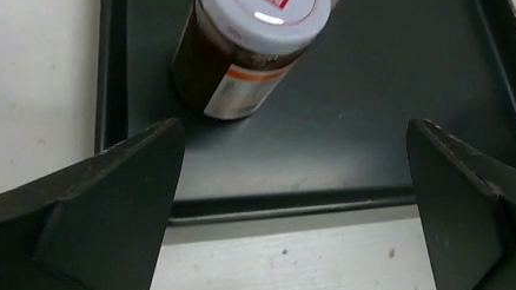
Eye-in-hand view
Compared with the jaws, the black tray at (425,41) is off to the right.
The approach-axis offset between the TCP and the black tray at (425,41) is 0.185 m.
